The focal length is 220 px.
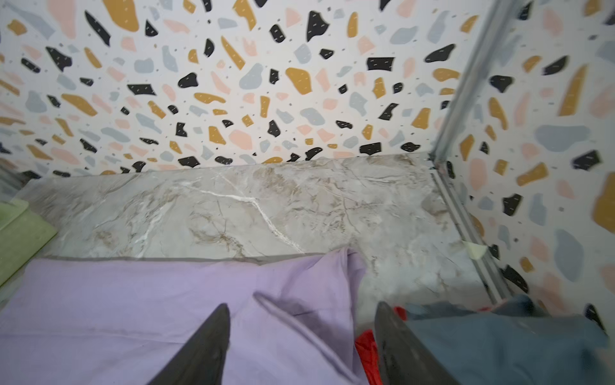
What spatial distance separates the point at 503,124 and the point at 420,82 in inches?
6.30

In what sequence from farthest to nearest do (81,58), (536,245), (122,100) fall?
(122,100) → (81,58) → (536,245)

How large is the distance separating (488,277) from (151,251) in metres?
0.622

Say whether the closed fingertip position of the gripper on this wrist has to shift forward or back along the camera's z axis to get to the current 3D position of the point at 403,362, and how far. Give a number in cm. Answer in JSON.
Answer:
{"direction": "back", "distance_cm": 2.5}

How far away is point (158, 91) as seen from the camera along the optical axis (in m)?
0.465

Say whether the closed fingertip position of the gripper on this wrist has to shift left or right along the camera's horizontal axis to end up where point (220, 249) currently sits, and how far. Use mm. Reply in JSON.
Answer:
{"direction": "left", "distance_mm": 162}

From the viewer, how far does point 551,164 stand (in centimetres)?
30.3

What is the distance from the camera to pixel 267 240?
0.428 m

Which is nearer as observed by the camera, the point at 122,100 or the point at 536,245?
the point at 536,245

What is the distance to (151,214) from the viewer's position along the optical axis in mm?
502

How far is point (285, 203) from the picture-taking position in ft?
1.573

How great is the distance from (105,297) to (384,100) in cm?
65.1

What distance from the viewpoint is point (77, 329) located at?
362mm

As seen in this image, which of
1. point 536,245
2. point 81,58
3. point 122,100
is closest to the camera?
point 536,245

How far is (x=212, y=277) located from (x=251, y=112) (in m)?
0.336

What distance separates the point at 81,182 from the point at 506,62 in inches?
39.44

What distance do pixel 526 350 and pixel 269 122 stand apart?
52.2 cm

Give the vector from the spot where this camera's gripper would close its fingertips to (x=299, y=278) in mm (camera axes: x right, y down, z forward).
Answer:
(-5, 90, 277)

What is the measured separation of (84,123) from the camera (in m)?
0.518

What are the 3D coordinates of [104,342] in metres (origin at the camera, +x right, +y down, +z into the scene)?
(-0.318, 0.228, 0.345)

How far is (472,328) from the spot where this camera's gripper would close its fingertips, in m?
0.257

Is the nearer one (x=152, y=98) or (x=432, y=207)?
(x=432, y=207)

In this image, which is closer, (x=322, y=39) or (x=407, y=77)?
(x=322, y=39)

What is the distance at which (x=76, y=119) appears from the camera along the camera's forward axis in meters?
0.511

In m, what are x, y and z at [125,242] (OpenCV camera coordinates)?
(-0.378, 0.103, 0.460)

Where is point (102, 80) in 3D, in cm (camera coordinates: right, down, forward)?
(-41.5, -21.4, 44.7)

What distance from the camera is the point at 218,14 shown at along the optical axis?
36.7 centimetres
